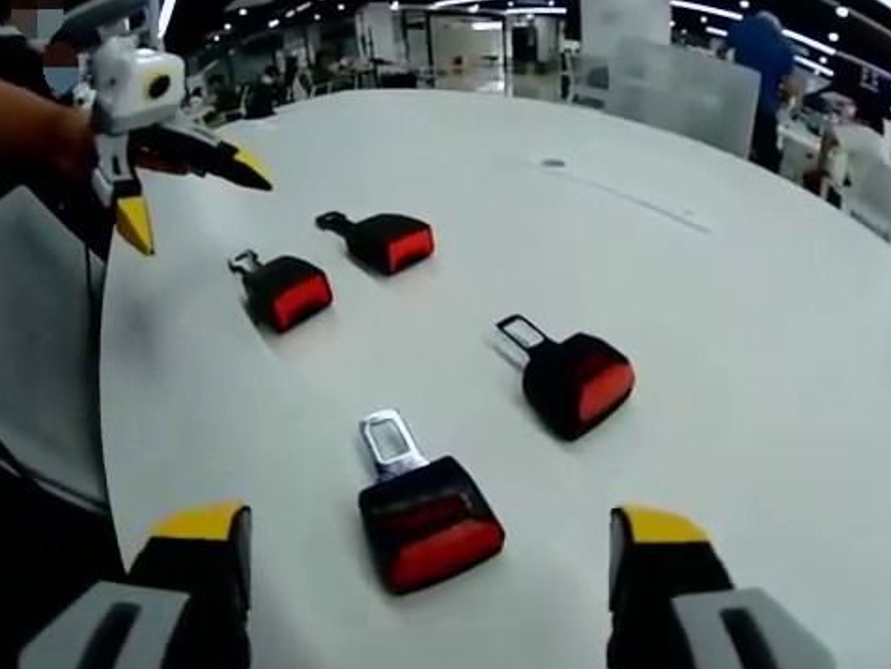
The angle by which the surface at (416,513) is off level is 2 deg.
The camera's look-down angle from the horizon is 42 deg.
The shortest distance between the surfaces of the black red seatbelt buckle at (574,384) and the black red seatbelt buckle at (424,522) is 6 centimetres.
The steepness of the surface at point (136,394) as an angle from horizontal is 0 deg.
